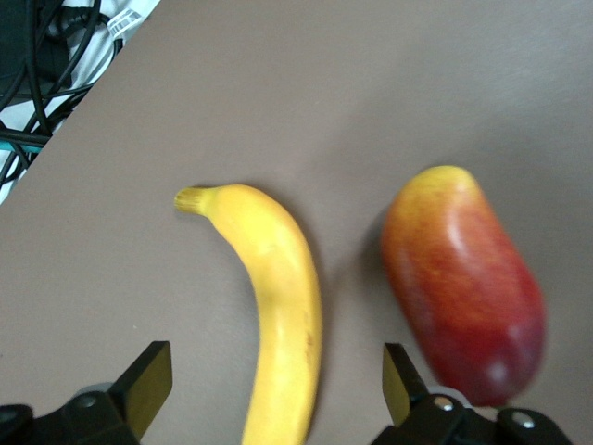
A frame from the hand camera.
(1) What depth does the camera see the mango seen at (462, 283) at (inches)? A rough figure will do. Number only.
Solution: 6
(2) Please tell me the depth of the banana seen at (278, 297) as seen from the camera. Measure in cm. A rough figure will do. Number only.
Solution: 20
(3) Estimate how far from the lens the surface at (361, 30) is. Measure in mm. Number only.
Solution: 224
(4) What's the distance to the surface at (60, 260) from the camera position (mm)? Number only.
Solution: 265
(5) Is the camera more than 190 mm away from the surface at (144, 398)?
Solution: no
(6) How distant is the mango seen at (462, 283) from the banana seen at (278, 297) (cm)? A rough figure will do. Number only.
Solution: 9
